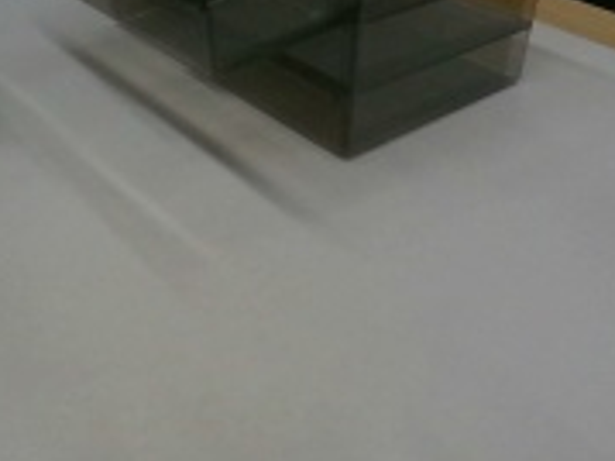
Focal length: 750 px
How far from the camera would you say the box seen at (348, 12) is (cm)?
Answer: approx. 34 cm
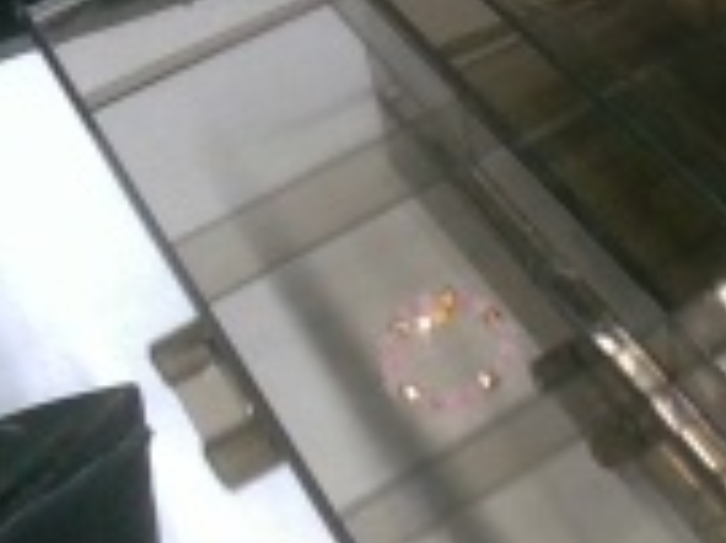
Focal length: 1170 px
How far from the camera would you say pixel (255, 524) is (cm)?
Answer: approx. 29 cm
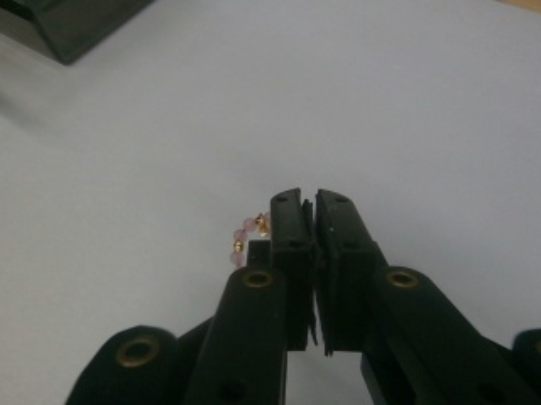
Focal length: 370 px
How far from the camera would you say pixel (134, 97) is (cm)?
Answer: approx. 22 cm
